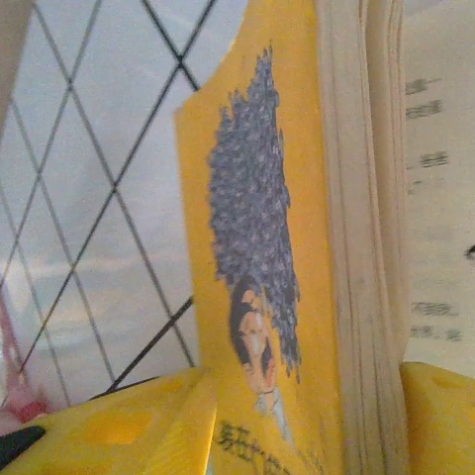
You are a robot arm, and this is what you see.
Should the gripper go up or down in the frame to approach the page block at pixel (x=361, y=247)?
up
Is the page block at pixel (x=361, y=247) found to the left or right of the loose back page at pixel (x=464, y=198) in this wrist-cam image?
left
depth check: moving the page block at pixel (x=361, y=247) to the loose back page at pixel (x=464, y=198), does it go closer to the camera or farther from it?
farther
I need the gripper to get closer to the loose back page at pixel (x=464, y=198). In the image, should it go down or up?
up
